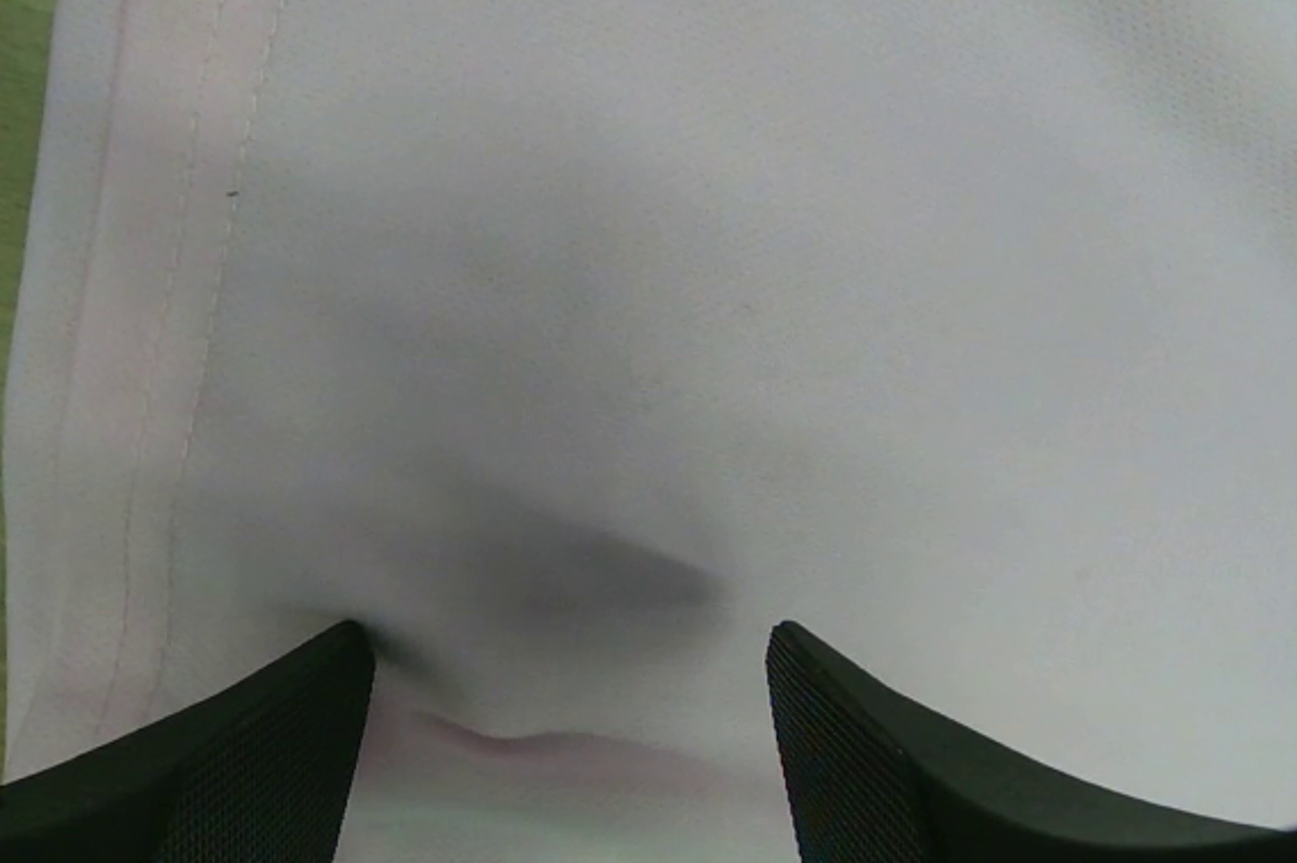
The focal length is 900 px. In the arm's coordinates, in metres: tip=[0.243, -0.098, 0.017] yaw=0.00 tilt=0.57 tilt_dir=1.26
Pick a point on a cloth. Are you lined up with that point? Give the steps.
Cloth: at (565, 329)
Spot straight below the gripper: (556, 608)
Offset right in the image ~ 0.002 m
Offset up in the image ~ 0.049 m
Image right, in the arm's axes = (cos(yaw), sin(yaw)) = (cos(0.00), sin(0.00)) = (1.000, 0.000)
Image up, in the arm's axes = (-sin(yaw), cos(yaw)) = (0.000, 1.000)
Move = offset right * image right + offset up * image up = 0.002 * (1.000, 0.000) + 0.049 * (0.000, 1.000) = (0.002, 0.049) m
Target = tip + move = (0.243, -0.098) + (0.002, 0.049) = (0.245, -0.049) m
Length of the move = sqrt(0.002**2 + 0.049**2) = 0.049 m
Lined up (within 0.02 m)? 0.049 >= 0.02, so no
